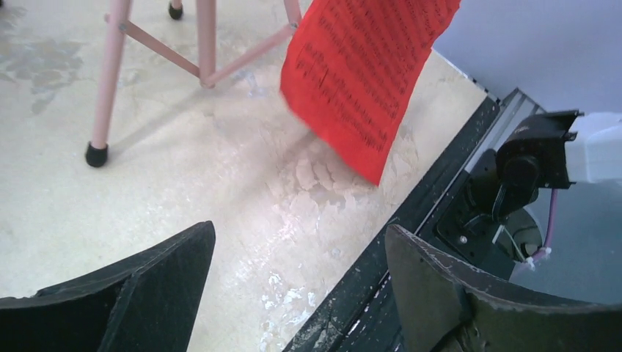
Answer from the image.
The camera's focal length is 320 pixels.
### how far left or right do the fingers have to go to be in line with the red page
right: 5.6 centimetres

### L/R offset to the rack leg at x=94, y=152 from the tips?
left: 21.5 centimetres

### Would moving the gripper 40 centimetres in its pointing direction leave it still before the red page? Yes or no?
no

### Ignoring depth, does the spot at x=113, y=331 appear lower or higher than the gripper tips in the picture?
lower

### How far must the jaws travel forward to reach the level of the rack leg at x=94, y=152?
about 14.9 centimetres

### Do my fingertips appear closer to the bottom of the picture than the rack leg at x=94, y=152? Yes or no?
yes

